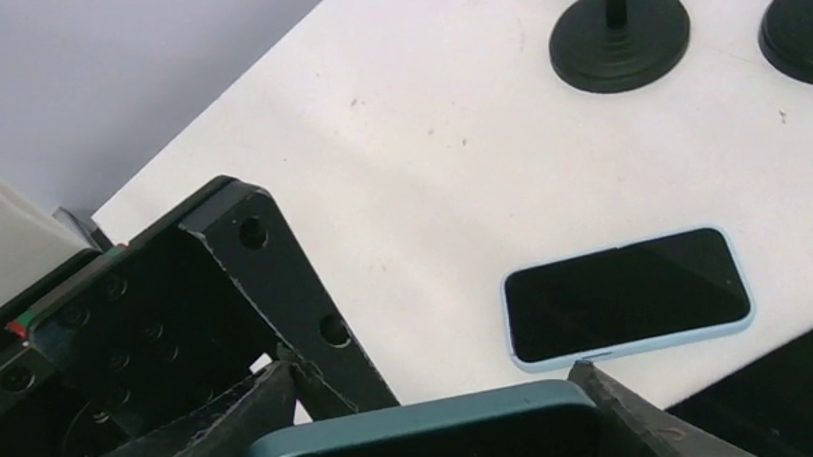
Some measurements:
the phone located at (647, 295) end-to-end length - 15.1 centimetres
